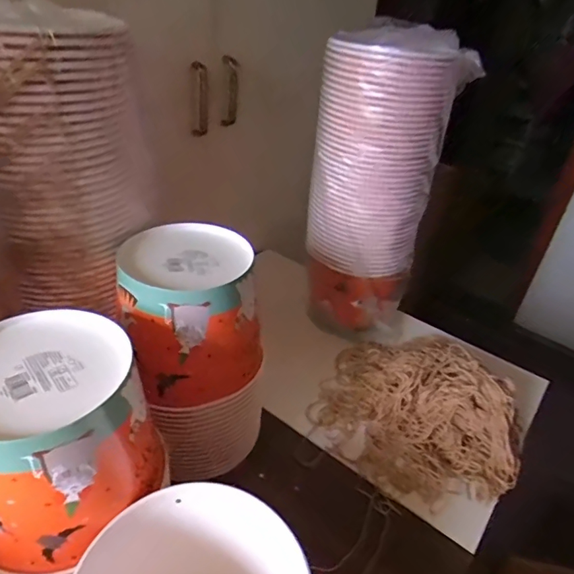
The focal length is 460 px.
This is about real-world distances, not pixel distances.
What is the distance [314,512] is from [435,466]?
156 millimetres

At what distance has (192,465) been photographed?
520 millimetres

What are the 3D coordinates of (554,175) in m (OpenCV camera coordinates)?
(0.331, -0.138, 0.569)

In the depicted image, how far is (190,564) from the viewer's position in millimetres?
432

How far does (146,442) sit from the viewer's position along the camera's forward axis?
1.215 ft

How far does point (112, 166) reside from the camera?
440 mm

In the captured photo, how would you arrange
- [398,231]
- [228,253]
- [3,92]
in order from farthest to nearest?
[398,231] → [228,253] → [3,92]

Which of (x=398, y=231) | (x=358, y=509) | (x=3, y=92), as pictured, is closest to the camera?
(x=3, y=92)

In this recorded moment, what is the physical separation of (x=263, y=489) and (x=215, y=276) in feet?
0.888

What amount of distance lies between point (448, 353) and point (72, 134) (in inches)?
21.54

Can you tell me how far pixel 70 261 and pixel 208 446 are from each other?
0.840ft

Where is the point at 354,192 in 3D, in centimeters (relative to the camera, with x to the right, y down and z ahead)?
(9.3, -12.9, 63.0)

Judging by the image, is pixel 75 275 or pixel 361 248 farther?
pixel 361 248

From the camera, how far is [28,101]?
35.6 centimetres

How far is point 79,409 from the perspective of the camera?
12.16 inches

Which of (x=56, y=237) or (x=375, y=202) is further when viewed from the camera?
(x=375, y=202)

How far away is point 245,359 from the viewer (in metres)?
0.472

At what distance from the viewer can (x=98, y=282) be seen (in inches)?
18.91

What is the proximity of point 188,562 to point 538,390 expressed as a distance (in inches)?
24.35

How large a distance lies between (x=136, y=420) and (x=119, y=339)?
0.211 feet

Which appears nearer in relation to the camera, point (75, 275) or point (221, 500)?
point (221, 500)

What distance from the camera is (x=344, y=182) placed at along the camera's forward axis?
24.67 inches

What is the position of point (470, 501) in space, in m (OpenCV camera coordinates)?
(0.215, 0.252, 0.541)
